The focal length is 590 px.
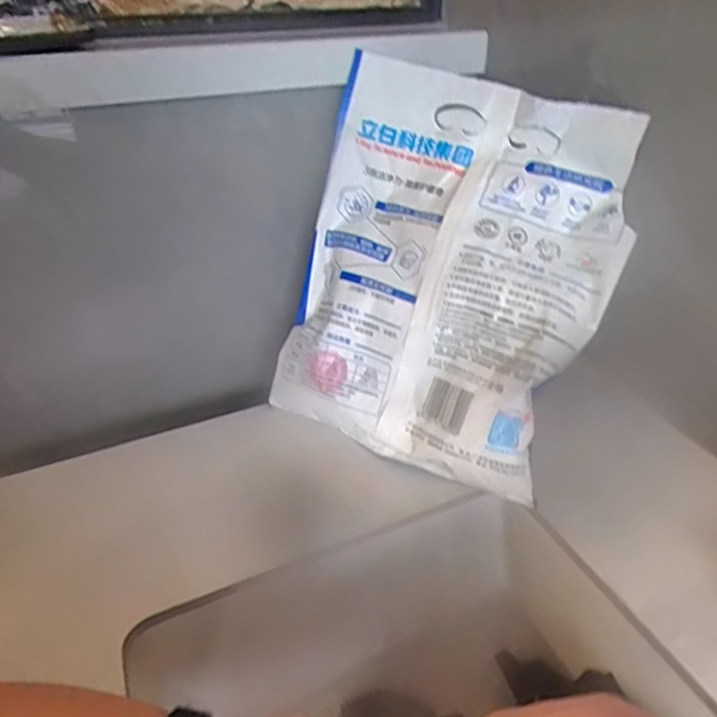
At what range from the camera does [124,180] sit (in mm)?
562

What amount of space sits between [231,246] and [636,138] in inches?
17.81

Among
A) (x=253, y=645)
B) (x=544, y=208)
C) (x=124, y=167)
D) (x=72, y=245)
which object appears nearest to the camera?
(x=253, y=645)

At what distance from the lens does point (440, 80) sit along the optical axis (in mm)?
483

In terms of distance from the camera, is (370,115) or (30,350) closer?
(370,115)

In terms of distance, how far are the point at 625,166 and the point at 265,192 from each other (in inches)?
14.24

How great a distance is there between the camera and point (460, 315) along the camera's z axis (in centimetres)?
45.6

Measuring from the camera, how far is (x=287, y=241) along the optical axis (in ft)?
2.321

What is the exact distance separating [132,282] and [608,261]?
0.522 meters

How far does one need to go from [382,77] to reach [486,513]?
0.369 meters

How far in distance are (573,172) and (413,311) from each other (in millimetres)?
163

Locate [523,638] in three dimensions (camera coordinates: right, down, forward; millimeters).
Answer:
(130, 221, 466)

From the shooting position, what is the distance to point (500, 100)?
472 mm

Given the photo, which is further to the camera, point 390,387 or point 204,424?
point 204,424

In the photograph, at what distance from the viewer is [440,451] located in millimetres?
457

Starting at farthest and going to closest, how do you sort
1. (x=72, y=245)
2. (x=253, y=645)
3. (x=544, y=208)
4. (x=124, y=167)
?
(x=72, y=245)
(x=124, y=167)
(x=544, y=208)
(x=253, y=645)

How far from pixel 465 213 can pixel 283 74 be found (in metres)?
0.191

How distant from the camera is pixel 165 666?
0.394 meters

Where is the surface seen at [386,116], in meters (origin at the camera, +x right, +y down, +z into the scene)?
(0.023, -0.205, 0.501)

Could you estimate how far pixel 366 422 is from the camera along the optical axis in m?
0.490

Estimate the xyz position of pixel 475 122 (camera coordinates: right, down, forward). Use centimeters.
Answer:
(9.6, -19.4, 48.5)

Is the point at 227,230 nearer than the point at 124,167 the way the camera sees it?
No

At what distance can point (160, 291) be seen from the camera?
2.358ft
